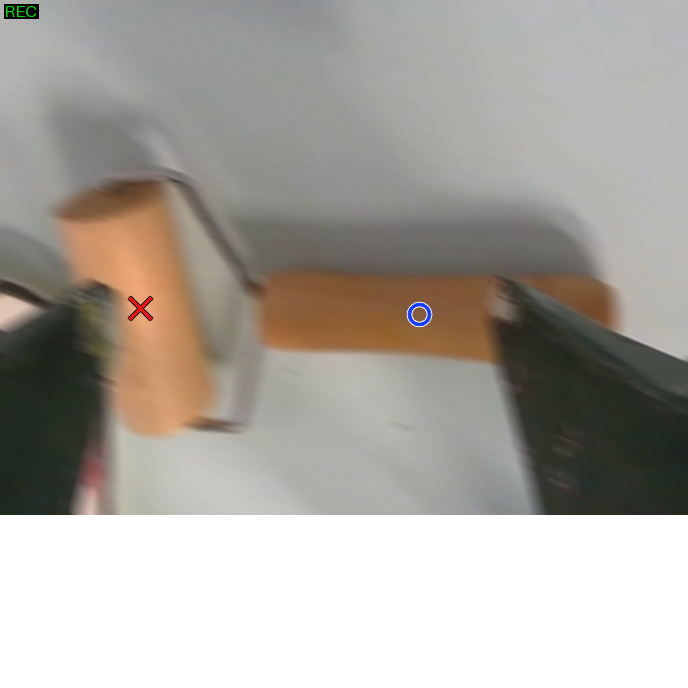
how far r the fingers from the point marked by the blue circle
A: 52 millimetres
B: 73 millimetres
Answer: B: 73 millimetres
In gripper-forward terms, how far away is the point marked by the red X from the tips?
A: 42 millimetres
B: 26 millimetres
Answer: A: 42 millimetres
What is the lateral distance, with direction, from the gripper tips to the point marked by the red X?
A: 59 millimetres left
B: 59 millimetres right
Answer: A: 59 millimetres left
